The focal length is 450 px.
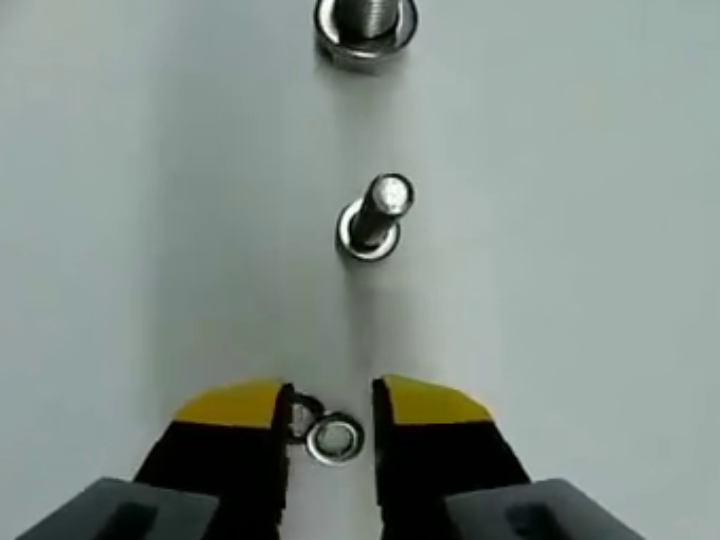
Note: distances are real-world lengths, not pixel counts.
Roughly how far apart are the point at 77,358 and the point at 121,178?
70mm

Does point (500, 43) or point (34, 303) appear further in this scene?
point (500, 43)

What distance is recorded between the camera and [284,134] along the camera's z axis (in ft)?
0.487

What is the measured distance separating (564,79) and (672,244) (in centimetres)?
8.6

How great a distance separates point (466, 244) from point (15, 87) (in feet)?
0.652

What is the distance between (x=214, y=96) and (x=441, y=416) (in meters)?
0.130

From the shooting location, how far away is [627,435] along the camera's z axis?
0.154 metres

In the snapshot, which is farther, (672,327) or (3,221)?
(672,327)

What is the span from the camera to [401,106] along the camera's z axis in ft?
0.500

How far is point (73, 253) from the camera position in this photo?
0.140m

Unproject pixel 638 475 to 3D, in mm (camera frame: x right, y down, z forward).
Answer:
(122, 96, 153)

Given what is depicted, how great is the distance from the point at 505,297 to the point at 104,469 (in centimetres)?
15.8

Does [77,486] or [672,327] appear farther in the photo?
[672,327]

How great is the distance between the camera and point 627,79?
0.532 feet

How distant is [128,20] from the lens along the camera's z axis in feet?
0.479

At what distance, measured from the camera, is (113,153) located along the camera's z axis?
0.469 feet

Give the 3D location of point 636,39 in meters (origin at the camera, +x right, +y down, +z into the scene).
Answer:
(0.138, -0.102, 0.165)

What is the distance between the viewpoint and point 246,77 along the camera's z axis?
0.487 feet

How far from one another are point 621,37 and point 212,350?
220 mm

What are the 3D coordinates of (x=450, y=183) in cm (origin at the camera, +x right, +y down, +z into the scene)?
(3.2, -3.0, 15.2)

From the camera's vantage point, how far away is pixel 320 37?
5.44 inches
